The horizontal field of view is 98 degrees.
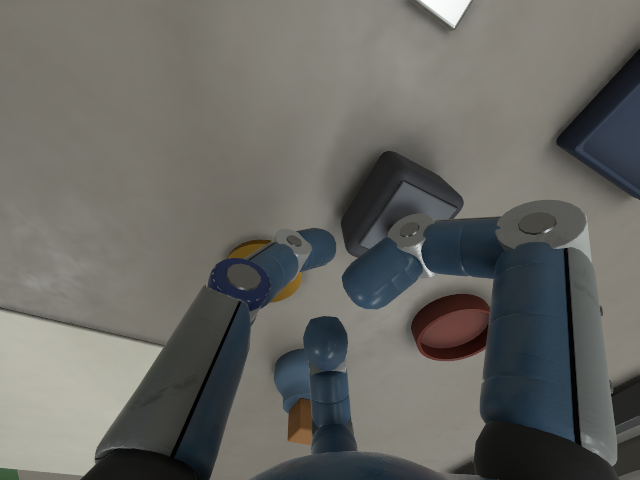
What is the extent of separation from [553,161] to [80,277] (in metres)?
0.518

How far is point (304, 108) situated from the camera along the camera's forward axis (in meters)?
0.232

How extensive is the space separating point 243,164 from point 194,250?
0.385ft

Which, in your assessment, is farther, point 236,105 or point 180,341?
point 236,105

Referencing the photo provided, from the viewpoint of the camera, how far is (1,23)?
193 mm

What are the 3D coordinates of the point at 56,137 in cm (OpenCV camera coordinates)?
(-22.3, -8.7, 23.6)

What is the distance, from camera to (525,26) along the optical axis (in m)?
0.207

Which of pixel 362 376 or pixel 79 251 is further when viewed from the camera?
pixel 362 376

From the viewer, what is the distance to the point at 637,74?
212 mm

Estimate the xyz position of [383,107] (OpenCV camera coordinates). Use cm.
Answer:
(5.3, -11.2, 23.4)

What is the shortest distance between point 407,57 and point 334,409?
24.2 cm

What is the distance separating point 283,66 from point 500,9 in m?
0.163

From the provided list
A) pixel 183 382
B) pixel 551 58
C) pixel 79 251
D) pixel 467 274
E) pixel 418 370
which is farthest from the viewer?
pixel 418 370

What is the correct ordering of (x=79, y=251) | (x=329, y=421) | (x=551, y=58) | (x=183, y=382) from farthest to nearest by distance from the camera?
(x=79, y=251), (x=551, y=58), (x=329, y=421), (x=183, y=382)

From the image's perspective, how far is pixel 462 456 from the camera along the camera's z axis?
685 millimetres

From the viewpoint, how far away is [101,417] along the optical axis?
19.23 inches

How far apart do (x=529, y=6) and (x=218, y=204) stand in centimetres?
29.6

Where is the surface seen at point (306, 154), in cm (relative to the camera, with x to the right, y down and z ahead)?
(-1.2, -7.8, 25.3)

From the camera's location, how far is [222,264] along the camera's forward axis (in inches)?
3.25

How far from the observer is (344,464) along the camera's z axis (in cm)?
3.0

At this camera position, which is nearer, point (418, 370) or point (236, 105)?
point (236, 105)

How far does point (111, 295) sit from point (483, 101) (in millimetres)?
445

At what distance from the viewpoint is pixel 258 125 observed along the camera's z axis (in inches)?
9.35
